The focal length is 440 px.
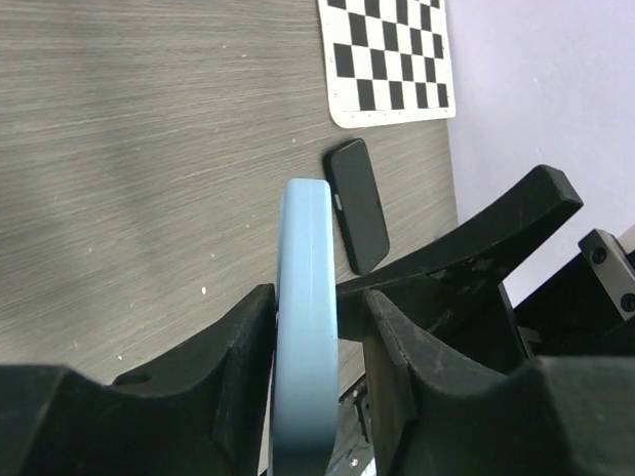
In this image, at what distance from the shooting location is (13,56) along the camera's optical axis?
0.848ft

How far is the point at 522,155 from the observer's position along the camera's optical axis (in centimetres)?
70.1

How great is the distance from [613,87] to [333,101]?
41.2 centimetres

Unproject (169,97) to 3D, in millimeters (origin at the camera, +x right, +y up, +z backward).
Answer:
(-112, 106, -336)

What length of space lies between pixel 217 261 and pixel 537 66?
0.568 meters

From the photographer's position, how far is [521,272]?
0.767m

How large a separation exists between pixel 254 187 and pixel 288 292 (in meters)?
0.318

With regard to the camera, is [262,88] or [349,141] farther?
[349,141]

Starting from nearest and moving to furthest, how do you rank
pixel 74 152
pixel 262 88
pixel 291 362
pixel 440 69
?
1. pixel 291 362
2. pixel 74 152
3. pixel 262 88
4. pixel 440 69

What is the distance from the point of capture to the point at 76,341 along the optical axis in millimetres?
288

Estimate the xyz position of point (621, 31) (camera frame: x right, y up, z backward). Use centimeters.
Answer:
(40.4, 27.5, -57.7)

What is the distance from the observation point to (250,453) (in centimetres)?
10.4

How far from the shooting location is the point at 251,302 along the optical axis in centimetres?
12.3

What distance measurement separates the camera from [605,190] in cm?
64.5

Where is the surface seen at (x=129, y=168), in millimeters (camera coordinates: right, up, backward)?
(-132, 49, -314)

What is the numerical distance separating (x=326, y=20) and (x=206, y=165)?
232 millimetres

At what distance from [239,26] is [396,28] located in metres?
0.284

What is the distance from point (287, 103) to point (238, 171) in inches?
3.76

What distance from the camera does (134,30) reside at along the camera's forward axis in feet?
1.031

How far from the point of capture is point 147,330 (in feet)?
1.068

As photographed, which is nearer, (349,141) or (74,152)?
(74,152)

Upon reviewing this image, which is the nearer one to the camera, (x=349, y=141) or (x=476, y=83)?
(x=349, y=141)

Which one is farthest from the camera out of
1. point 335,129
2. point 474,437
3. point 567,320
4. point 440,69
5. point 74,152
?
point 440,69
